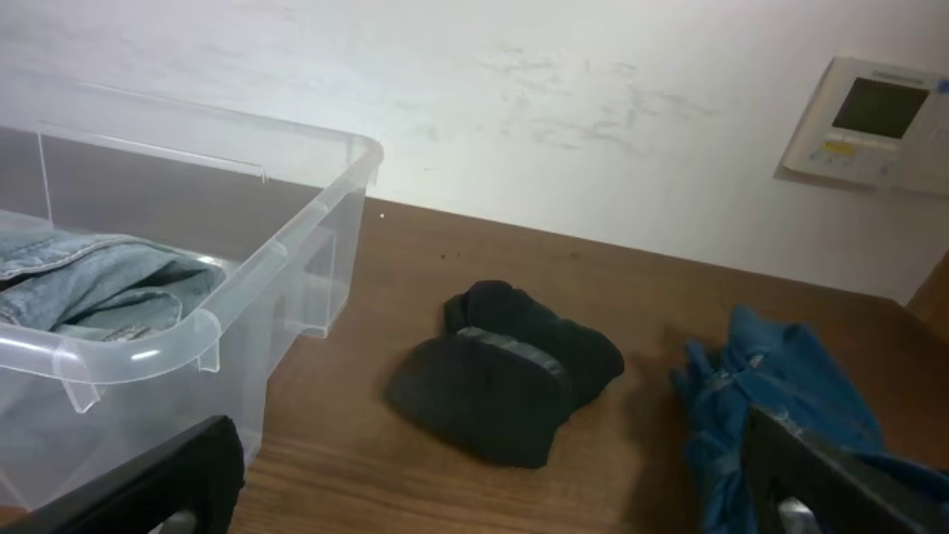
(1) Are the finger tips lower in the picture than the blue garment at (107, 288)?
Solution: Yes.
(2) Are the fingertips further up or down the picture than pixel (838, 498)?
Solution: In the picture, the fingertips appear further up.
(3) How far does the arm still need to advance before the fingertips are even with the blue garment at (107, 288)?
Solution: Looking down the gripper's axis, the fingertips are behind the blue garment at (107, 288) by 22.5 cm.
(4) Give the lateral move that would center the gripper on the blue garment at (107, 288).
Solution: The sideways correction needed to align the end effector with the blue garment at (107, 288) is 25.7 cm to the left.
